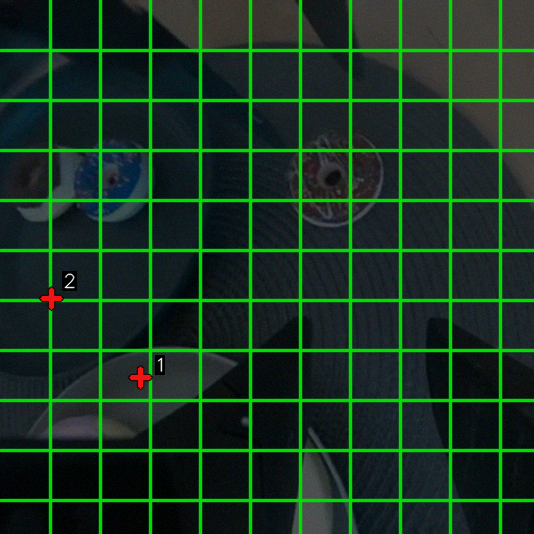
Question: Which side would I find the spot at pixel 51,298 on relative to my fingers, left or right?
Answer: left

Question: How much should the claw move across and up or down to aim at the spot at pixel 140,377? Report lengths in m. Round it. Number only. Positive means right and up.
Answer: [-0.11, -0.08]

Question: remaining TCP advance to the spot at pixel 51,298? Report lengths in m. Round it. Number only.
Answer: 0.17

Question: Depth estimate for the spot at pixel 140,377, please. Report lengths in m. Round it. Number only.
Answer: 0.25

